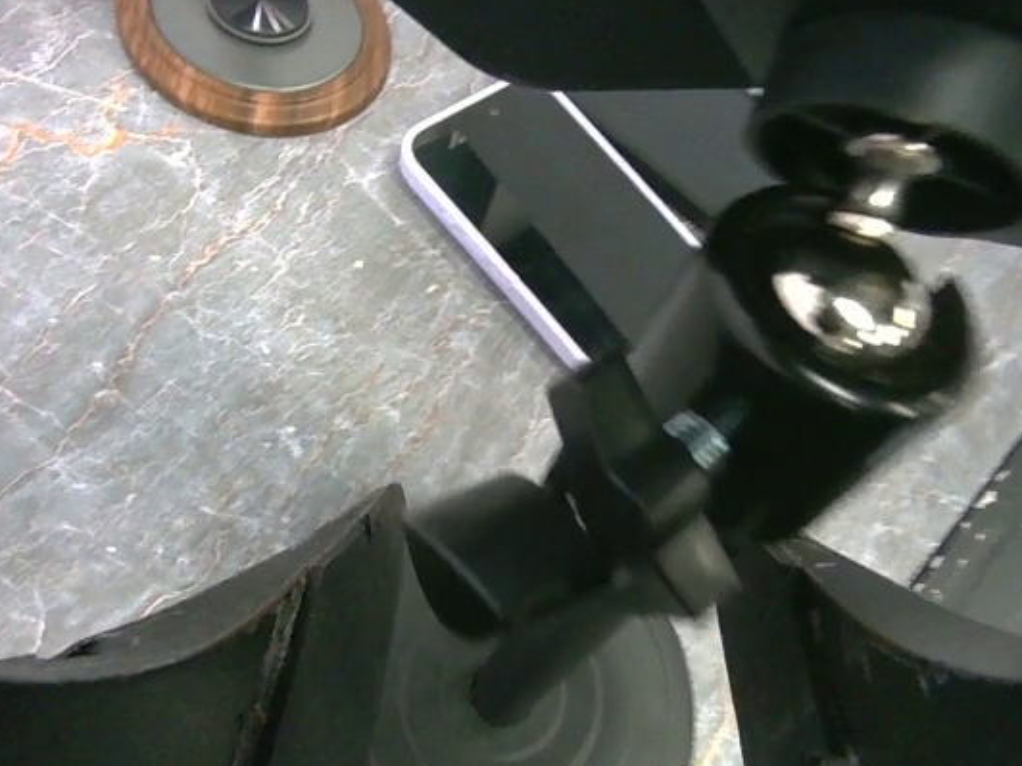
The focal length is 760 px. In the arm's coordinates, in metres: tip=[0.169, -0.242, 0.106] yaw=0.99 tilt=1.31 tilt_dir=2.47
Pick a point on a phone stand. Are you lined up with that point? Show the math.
Phone stand: pixel (262, 41)
Where the gripper would land if lowered vertically: (557, 503)
Gap right in the picture ≈ -0.086 m
Gap up in the picture ≈ 0.182 m
Picture right, in the arm's axes = (cos(yaw), sin(yaw)) = (cos(0.99), sin(0.99)) = (0.549, 0.836)
Picture up, in the arm's axes = (-sin(yaw), cos(yaw)) = (-0.836, 0.549)
Move = gap right × picture right + gap up × picture up = -0.086 × (0.549, 0.836) + 0.182 × (-0.836, 0.549) = (-0.199, 0.028) m
Target = tip + move = (0.169, -0.242) + (-0.199, 0.028) = (-0.030, -0.214) m
Length of the move = √((-0.199)² + 0.028²) = 0.201 m
Lined up (within 0.02 m)? 0.201 ≥ 0.02, so no
